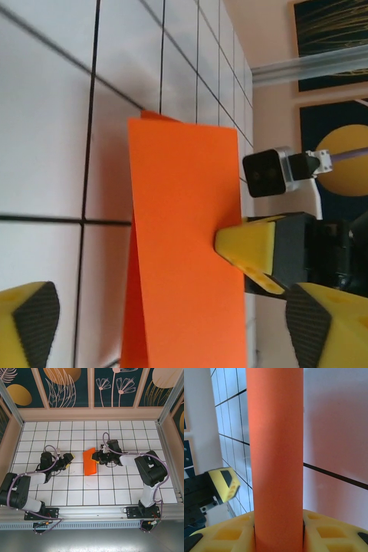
- From the wrist camera view, how far is the paper near (184, 253) from the fingertips?
- Approximately 3.9 inches
